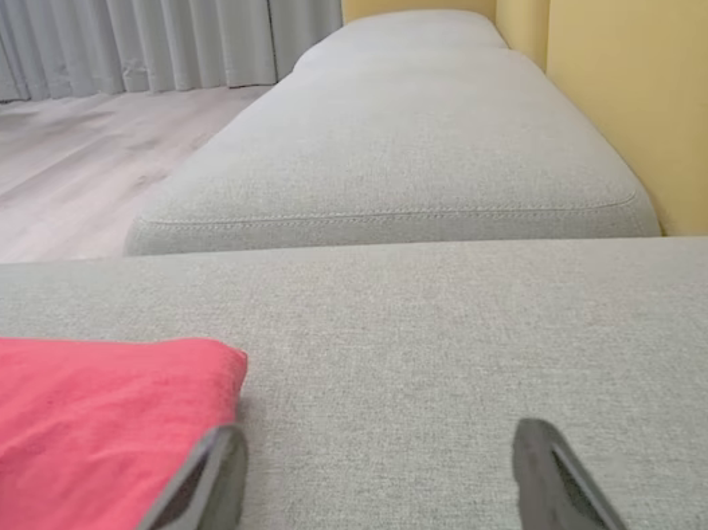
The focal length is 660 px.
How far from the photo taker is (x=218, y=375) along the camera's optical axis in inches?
9.70

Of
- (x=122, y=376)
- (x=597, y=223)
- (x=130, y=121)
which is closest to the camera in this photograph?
(x=122, y=376)

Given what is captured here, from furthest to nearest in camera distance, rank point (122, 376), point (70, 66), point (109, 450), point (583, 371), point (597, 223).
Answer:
point (70, 66)
point (597, 223)
point (583, 371)
point (122, 376)
point (109, 450)

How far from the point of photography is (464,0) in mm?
2771

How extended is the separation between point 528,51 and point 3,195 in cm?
163.8

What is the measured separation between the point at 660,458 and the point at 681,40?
58.0cm

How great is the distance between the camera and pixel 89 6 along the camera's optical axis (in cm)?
386.3

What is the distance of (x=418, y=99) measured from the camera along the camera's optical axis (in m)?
0.98

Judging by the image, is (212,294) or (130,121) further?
(130,121)

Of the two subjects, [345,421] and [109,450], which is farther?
[345,421]

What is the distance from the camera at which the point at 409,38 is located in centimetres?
179.4

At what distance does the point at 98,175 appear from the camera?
2295 mm

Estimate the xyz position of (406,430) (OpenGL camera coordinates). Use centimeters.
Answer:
(2.1, -6.5, -25.4)

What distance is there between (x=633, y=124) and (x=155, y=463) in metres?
0.78

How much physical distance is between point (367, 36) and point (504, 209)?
56.58 inches

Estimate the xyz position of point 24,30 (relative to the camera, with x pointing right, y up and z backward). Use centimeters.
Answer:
(-180.6, 126.9, -393.7)

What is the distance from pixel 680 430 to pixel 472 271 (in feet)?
0.58

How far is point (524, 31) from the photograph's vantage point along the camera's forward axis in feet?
5.65

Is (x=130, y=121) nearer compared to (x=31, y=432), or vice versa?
(x=31, y=432)

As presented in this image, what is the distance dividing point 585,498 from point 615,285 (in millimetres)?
307

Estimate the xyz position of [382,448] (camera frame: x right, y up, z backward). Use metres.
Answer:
(0.011, -0.070, -0.244)

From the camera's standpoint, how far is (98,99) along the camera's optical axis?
12.787 ft

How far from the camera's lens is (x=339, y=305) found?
1.182 ft
